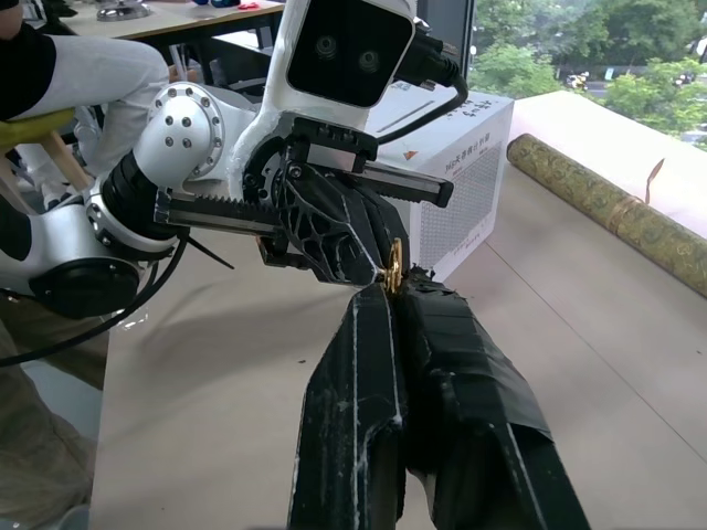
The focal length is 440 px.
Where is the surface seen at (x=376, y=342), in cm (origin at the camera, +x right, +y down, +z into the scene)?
(0.4, 1.2, 6.7)

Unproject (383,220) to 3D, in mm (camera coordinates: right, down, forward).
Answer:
(11, -13, 136)

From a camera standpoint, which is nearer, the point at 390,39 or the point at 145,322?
the point at 390,39

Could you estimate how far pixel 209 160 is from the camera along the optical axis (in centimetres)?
25.7

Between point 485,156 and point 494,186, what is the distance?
4.8cm

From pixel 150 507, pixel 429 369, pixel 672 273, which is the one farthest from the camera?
pixel 672 273

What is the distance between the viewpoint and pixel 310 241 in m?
0.136

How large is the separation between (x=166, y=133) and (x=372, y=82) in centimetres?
14.0

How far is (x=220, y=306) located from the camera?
1.300ft

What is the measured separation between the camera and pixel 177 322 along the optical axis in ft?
1.261

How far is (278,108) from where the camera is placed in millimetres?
179

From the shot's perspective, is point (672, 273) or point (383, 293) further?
point (672, 273)

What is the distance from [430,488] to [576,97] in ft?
2.664

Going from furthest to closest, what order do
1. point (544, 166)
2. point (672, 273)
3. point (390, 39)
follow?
point (544, 166) → point (672, 273) → point (390, 39)

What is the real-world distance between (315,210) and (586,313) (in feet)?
1.043

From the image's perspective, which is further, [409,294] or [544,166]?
[544,166]

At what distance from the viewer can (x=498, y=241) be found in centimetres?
44.7

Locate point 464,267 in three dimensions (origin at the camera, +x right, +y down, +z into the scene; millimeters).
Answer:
(112, 4, 418)

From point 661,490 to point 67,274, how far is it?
0.384 metres

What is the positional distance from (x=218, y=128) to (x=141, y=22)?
1176 millimetres

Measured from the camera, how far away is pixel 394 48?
0.163 meters

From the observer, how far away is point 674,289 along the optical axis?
0.376m

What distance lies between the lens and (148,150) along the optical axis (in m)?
0.258
